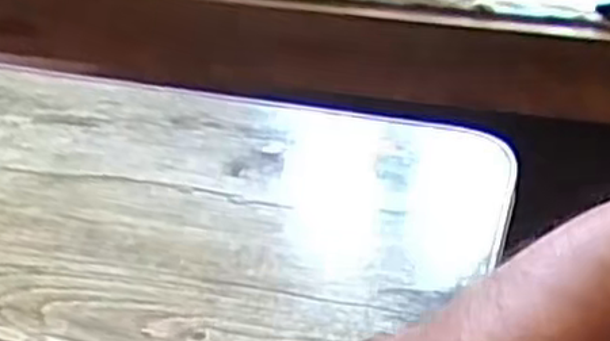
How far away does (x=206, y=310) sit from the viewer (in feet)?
1.378

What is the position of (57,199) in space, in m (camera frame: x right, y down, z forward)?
(-0.133, 0.015, 0.500)

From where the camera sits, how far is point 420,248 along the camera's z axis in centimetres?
44.4

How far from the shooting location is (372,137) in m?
0.525

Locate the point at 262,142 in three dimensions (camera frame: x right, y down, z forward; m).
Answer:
(-0.025, -0.017, 0.535)

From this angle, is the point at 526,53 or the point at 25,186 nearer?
the point at 25,186

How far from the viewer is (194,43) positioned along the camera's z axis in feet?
3.807

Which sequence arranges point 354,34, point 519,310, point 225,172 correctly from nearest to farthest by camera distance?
point 519,310, point 225,172, point 354,34

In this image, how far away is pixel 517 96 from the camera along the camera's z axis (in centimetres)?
103.7

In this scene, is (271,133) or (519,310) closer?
(519,310)

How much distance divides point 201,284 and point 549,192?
0.729 meters

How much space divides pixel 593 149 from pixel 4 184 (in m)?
0.733

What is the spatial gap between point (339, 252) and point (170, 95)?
7.72 inches

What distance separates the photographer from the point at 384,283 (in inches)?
16.69

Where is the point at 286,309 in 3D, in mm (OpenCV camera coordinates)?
(-8, 63, 416)

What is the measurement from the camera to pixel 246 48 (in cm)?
113.4

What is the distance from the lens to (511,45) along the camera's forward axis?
102.6 centimetres

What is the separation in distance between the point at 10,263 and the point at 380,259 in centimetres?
18.2

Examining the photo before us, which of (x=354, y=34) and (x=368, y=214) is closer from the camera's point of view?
(x=368, y=214)

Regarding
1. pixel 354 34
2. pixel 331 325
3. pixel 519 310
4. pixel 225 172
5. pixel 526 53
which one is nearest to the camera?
pixel 519 310

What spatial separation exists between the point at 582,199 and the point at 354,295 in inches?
28.52

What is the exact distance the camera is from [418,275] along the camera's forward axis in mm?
429

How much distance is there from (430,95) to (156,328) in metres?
0.726
